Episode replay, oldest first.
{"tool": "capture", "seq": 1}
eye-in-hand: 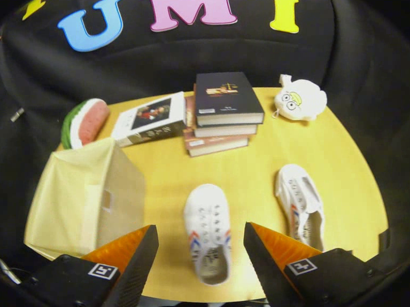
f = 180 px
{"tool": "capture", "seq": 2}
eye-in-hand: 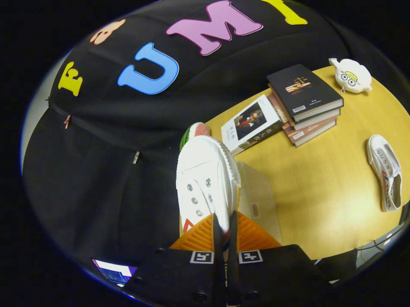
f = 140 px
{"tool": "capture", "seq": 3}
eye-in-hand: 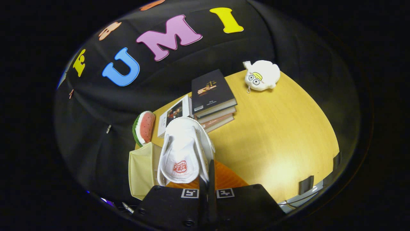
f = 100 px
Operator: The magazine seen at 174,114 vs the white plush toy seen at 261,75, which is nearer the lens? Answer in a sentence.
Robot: Comparing the magazine seen at 174,114 and the white plush toy seen at 261,75, the smaller distance from the camera belongs to the white plush toy.
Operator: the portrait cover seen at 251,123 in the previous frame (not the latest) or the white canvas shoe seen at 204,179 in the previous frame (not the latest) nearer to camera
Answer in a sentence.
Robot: Comparing the portrait cover seen at 251,123 in the previous frame (not the latest) and the white canvas shoe seen at 204,179 in the previous frame (not the latest), the smaller distance from the camera belongs to the white canvas shoe.
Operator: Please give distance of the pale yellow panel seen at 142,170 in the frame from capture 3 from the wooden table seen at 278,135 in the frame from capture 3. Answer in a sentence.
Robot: The distance separating the pale yellow panel seen at 142,170 in the frame from capture 3 and the wooden table seen at 278,135 in the frame from capture 3 is roughly 60.2 cm.
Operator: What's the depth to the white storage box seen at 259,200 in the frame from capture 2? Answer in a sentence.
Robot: The white storage box seen at 259,200 in the frame from capture 2 sits 29.2 cm from the camera.
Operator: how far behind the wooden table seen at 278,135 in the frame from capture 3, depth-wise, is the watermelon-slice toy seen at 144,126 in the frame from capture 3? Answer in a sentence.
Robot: The watermelon-slice toy seen at 144,126 in the frame from capture 3 is more remote from the camera than the wooden table seen at 278,135 in the frame from capture 3 by 28.1 cm.
